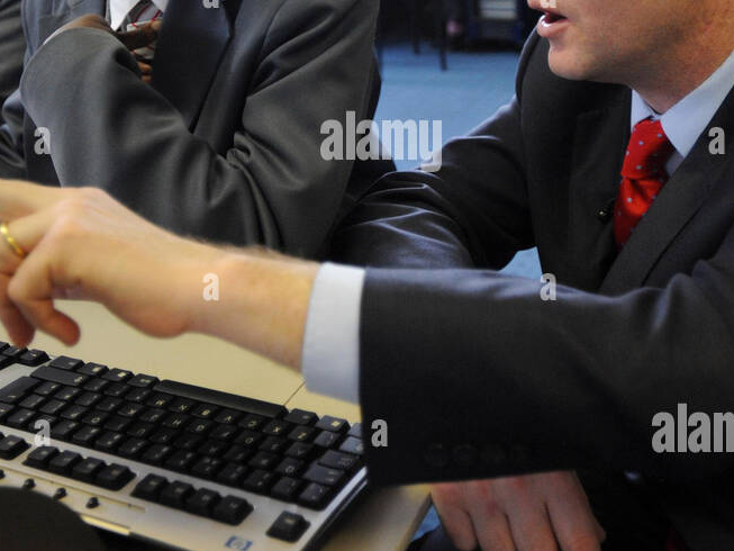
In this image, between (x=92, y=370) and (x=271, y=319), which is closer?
(x=271, y=319)

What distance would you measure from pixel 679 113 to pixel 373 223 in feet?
1.19

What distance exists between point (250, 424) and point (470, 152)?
63 centimetres

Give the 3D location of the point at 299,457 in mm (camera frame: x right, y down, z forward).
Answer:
(-50, 135, 731)

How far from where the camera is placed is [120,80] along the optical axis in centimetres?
105

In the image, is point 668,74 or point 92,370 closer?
point 92,370

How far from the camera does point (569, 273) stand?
3.81 feet

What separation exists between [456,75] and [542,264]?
3.81m

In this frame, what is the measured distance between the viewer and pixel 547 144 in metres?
1.19

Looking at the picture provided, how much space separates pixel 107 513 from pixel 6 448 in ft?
0.40

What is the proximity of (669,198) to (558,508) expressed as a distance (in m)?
0.33

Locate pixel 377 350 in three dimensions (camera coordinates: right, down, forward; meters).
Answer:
(0.01, 0.05, 0.67)

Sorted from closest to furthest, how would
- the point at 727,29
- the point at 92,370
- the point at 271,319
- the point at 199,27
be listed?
1. the point at 271,319
2. the point at 92,370
3. the point at 727,29
4. the point at 199,27

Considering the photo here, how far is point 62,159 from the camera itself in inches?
42.6

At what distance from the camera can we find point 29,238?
69 cm

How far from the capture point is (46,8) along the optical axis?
1448 millimetres

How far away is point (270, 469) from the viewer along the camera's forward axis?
2.36 feet

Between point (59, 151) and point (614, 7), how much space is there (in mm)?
630

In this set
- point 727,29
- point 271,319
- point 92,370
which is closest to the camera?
point 271,319

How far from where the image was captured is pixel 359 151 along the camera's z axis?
127 cm

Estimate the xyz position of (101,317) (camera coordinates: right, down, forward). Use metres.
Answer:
(-0.28, 0.04, 1.01)

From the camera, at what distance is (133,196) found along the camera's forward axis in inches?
41.8

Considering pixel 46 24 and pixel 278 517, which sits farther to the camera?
pixel 46 24
